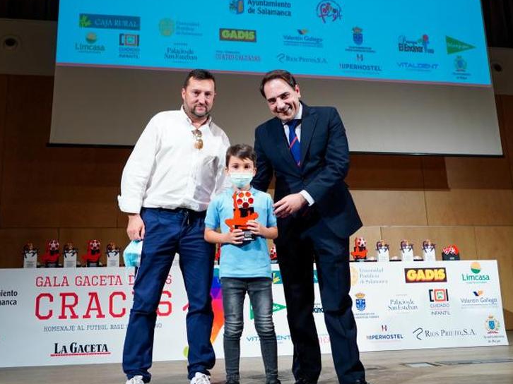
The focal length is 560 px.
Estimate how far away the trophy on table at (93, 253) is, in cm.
385.7
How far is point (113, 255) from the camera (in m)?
3.838
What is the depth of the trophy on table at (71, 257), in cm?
376.0
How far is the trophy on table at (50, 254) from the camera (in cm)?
394.9
